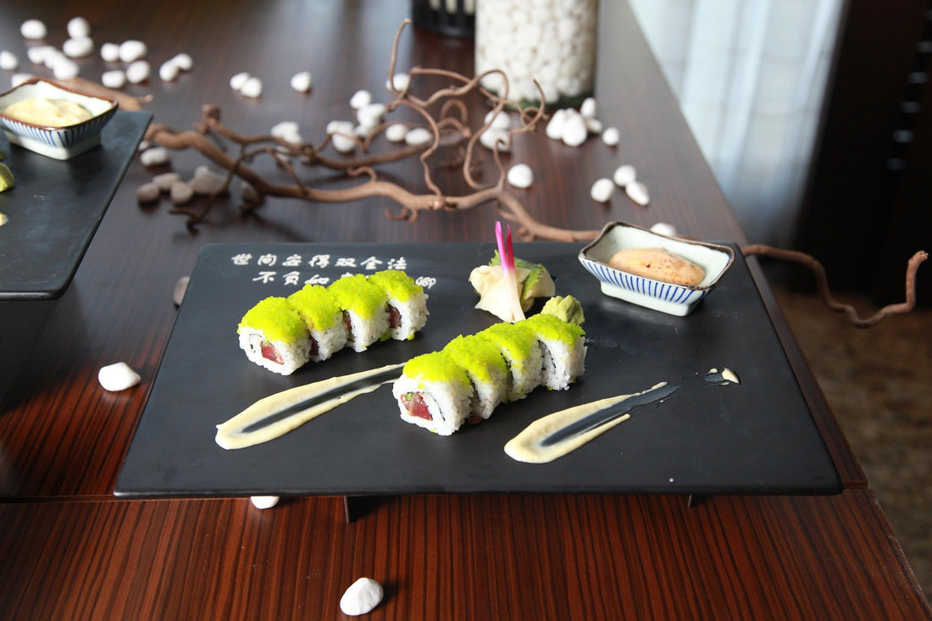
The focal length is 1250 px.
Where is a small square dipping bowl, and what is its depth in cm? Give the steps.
Location: (648, 285)
Edges: (579, 256), (718, 278)
Size in the image = sqrt((718 - 579)**2 + (278 - 256)**2) = 141 px
True size ~ 7.6 cm
Depth = focal length * true size / size in the image = 1250 * 7.6 / 141 = 67.4 cm
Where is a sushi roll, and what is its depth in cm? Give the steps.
Location: (481, 371)
Edges: (467, 336), (496, 407)
Size in the image = sqrt((496 - 467)**2 + (407 - 336)**2) = 77 px
True size ~ 3.5 cm
Depth = focal length * true size / size in the image = 1250 * 3.5 / 77 = 56.8 cm
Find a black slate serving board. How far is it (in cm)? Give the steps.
Location: (473, 455)
Edges: (154, 388), (802, 399)
Size in the image = sqrt((802 - 154)**2 + (399 - 388)**2) = 648 px
True size ~ 30.8 cm
Depth = focal length * true size / size in the image = 1250 * 30.8 / 648 = 59.4 cm
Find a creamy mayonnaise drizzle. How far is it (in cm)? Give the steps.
Location: (299, 406)
Edges: (215, 439), (403, 364)
Size in the image = sqrt((403 - 215)**2 + (439 - 364)**2) = 202 px
True size ~ 9.6 cm
Depth = focal length * true size / size in the image = 1250 * 9.6 / 202 = 59.4 cm
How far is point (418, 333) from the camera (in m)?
0.65
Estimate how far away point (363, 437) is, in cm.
58.0
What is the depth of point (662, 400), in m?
0.60
